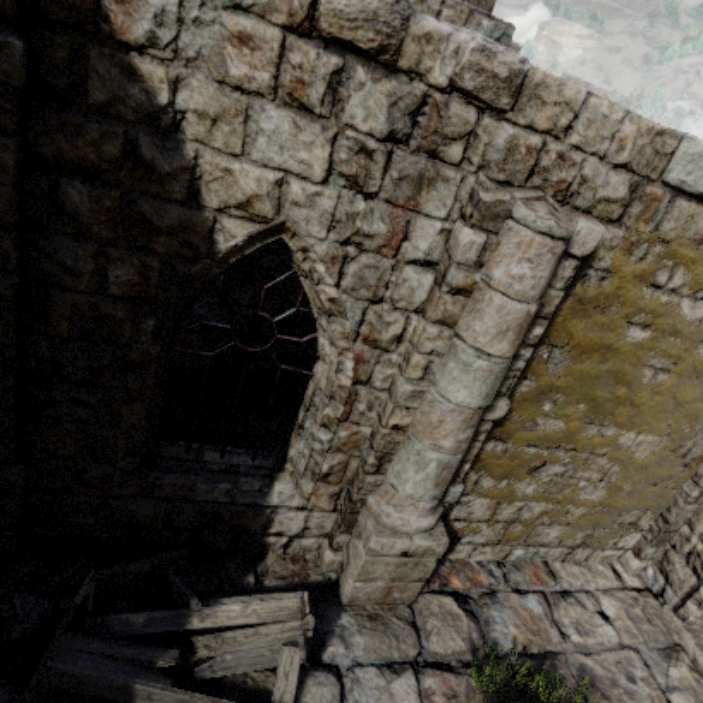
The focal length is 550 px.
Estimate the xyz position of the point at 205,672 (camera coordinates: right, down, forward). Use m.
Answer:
(-1.42, 3.19, 5.45)

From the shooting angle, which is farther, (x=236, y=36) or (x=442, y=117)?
(x=442, y=117)

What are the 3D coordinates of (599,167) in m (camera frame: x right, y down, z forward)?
(2.29, -1.68, 4.93)

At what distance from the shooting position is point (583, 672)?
6.72m

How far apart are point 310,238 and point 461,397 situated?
6.95 ft

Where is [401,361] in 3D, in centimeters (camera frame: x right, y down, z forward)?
(55, 12, 569)

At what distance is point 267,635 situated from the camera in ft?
18.8

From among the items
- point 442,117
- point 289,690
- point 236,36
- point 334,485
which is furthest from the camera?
point 334,485

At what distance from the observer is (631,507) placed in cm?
795

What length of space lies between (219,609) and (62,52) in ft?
16.4

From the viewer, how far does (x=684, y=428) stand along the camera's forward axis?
7.16 metres

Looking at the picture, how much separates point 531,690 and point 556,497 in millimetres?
2470

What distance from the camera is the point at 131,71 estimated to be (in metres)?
4.06

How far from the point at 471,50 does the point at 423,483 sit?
13.6ft

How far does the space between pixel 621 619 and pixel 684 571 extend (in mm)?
1334

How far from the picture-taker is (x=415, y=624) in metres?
6.66

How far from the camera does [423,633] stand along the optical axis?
659cm

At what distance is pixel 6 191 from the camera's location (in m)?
4.14

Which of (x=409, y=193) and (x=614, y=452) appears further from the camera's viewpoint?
(x=614, y=452)

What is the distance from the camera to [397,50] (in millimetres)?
4179

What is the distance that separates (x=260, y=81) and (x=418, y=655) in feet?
20.1

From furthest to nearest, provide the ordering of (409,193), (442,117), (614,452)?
(614,452), (409,193), (442,117)

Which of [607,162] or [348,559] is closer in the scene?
[607,162]
